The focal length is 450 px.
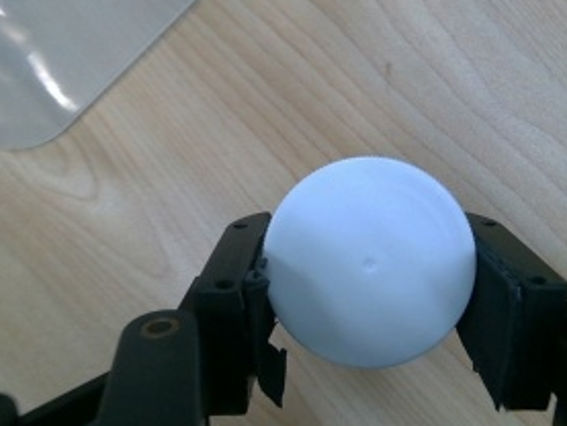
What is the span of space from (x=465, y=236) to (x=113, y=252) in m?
0.12

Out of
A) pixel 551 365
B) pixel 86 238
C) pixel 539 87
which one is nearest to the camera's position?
pixel 551 365

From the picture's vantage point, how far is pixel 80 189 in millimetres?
159

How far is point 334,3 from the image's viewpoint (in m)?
0.15

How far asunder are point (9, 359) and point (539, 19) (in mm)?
215

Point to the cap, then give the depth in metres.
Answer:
(367,257), 0.079 metres

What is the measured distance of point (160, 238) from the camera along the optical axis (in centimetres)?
15.6

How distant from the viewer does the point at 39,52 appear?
159mm

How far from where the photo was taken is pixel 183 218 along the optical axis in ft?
0.51

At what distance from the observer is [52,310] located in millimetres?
162

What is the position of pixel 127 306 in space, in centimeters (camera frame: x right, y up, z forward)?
(-5.3, -3.2, 15.9)

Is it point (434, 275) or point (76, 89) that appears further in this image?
point (76, 89)

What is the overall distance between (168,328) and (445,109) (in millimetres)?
114

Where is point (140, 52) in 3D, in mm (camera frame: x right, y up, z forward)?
(-48, 54, 154)

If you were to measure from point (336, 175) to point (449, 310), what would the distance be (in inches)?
1.28

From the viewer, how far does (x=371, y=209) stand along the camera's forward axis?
8.1 cm

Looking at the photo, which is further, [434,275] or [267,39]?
[267,39]

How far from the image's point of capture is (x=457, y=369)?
145 mm
